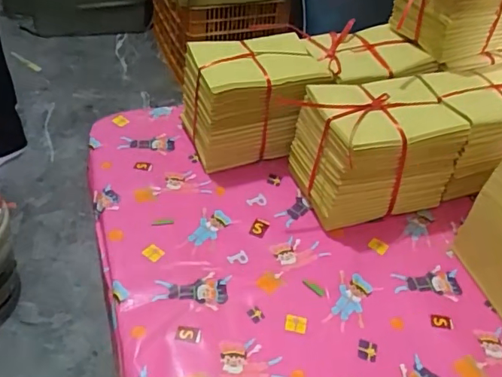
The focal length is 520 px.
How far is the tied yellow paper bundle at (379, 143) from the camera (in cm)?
64.3
